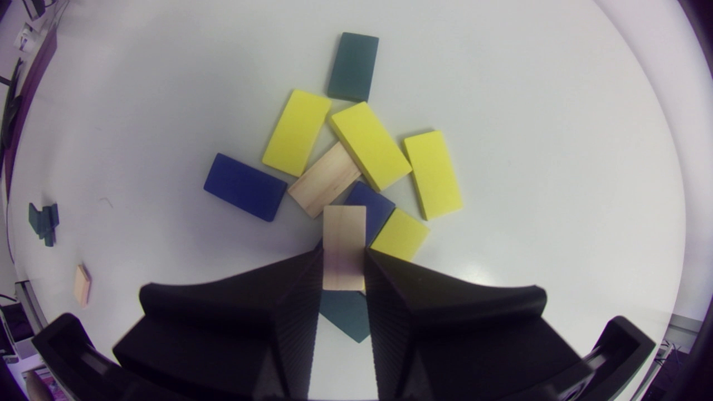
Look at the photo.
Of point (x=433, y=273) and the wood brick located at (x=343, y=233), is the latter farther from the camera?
Yes
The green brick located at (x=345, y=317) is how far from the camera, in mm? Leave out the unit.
115
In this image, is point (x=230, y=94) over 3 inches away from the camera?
Yes
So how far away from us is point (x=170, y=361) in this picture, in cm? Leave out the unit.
3.4
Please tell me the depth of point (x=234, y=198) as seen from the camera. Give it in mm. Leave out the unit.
119
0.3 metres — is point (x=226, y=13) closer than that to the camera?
Yes
